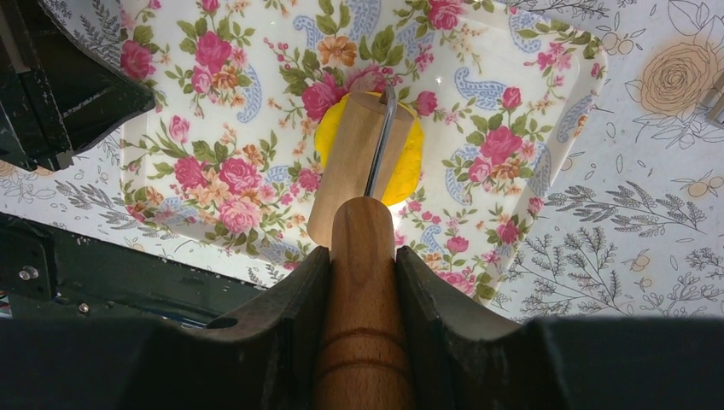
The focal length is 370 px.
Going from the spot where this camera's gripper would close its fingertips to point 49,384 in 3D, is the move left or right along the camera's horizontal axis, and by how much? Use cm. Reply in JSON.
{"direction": "left", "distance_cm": 2.6}

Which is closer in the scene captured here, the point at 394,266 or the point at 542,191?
the point at 394,266

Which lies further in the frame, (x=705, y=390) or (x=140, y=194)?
(x=140, y=194)

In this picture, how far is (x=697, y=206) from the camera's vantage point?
0.821 feet

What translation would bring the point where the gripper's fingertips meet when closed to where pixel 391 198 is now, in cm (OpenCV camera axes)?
(1.9, -2.6, 10.5)

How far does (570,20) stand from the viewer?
21.8 centimetres

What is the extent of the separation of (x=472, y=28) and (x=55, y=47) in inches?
9.01

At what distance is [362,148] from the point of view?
203mm

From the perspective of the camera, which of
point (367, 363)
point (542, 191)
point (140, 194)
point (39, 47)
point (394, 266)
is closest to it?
point (367, 363)

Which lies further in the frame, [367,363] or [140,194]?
[140,194]

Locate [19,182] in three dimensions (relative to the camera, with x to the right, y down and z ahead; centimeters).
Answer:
(-29.3, -2.3, 30.9)

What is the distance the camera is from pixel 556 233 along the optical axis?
0.270 metres

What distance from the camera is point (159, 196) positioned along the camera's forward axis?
29.5 cm

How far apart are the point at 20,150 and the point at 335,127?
16.0cm

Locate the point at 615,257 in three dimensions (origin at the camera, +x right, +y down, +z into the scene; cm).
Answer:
(18.6, 3.6, 27.2)

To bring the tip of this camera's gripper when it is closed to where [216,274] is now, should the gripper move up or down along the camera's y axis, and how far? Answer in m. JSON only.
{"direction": "down", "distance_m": 0.039}

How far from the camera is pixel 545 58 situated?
22.4 centimetres

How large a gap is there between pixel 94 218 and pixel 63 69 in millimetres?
160

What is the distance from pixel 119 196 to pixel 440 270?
26.9 cm

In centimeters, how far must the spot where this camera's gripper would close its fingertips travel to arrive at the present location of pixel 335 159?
8.2

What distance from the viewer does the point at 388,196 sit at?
253mm

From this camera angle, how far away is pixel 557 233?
0.886ft

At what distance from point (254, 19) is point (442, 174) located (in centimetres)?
16.0

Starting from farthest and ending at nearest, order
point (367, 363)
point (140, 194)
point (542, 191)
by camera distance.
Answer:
point (140, 194)
point (542, 191)
point (367, 363)

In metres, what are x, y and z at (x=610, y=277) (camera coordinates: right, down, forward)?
(0.187, 0.052, 0.278)

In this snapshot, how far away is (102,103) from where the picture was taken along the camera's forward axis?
22.5cm

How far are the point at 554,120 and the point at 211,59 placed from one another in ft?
0.756
